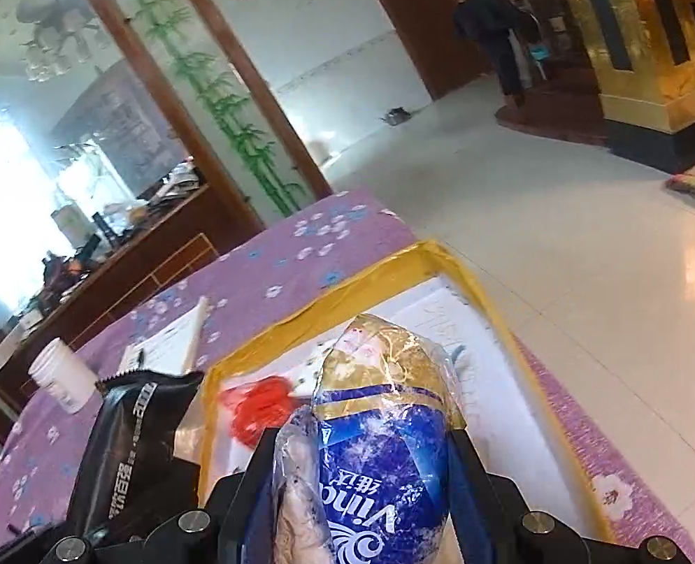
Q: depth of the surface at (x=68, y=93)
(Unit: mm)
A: About 2527 millimeters
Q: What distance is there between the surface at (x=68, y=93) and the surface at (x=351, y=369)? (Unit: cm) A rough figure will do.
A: About 354 centimeters
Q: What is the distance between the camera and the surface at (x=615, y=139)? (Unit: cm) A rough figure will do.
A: About 177 centimeters
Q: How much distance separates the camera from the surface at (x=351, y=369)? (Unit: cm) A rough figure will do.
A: About 11 centimeters
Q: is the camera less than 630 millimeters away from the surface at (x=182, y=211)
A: No
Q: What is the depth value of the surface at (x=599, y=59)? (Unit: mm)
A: About 1559 millimeters
